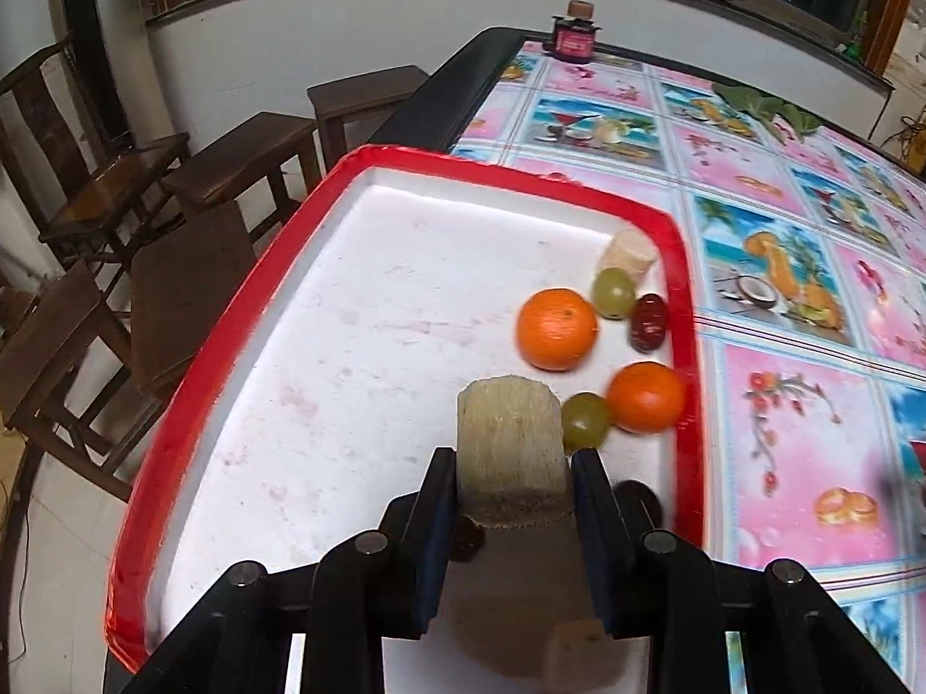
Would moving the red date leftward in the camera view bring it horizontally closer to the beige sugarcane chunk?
yes
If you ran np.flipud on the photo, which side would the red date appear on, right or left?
right
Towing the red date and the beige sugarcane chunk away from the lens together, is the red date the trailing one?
no
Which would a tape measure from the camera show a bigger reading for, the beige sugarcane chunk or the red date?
the red date
